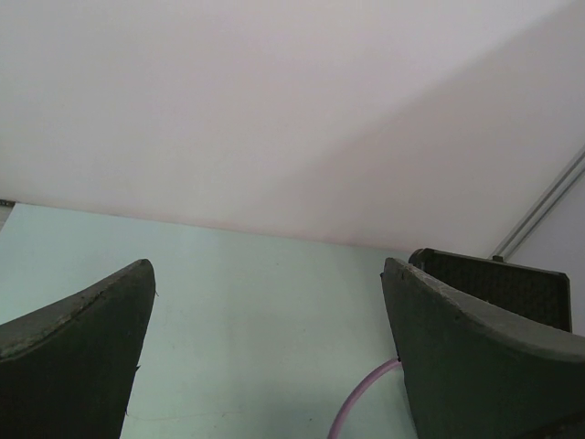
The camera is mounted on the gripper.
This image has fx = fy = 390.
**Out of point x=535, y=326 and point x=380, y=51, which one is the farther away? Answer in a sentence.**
Of point x=535, y=326 and point x=380, y=51, the one farther from the camera is point x=380, y=51.

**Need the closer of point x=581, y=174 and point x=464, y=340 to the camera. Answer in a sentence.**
Between point x=464, y=340 and point x=581, y=174, the nearer to the camera turns out to be point x=464, y=340.

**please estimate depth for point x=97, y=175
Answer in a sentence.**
Point x=97, y=175 has a depth from the camera of 70.1 cm.

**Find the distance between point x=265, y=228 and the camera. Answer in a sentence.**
From the viewpoint of this photo, point x=265, y=228 is 86.3 cm away.

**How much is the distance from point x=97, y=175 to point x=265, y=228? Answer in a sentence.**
The distance separating point x=97, y=175 and point x=265, y=228 is roughly 35.4 cm.

